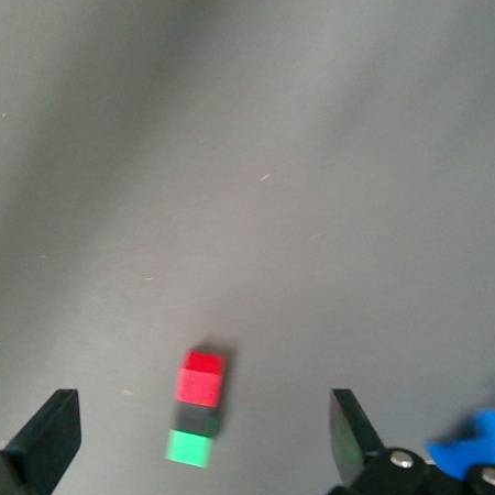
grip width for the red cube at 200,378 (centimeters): 4.1
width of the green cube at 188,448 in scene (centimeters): 4.1
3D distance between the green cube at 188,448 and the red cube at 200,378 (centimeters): 8.0
